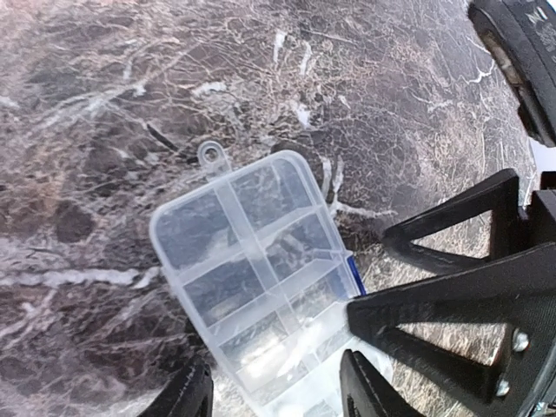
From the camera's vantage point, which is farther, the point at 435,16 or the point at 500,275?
the point at 435,16

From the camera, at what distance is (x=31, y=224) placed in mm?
88

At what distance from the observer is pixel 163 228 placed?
0.111 m

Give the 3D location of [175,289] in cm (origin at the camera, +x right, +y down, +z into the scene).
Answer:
(-3.7, 3.1, 11.0)

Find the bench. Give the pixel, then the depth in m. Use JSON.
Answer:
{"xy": [104, 104], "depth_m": 0.104}

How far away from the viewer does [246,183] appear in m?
0.126

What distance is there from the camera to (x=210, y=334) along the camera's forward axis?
0.374ft

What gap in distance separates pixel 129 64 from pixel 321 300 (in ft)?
0.452

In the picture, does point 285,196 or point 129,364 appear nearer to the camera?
point 129,364

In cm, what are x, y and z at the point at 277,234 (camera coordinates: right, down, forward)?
(0.3, 1.1, 13.0)

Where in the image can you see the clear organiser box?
(252, 261)

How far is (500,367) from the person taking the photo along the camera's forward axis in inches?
2.65

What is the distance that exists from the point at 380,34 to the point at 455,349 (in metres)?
0.245

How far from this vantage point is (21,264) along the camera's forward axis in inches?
3.35

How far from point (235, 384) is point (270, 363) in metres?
0.018

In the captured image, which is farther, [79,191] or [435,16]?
[435,16]

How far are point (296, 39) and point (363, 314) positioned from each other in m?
0.140

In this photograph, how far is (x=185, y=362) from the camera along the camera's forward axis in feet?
0.356

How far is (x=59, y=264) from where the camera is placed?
92 mm
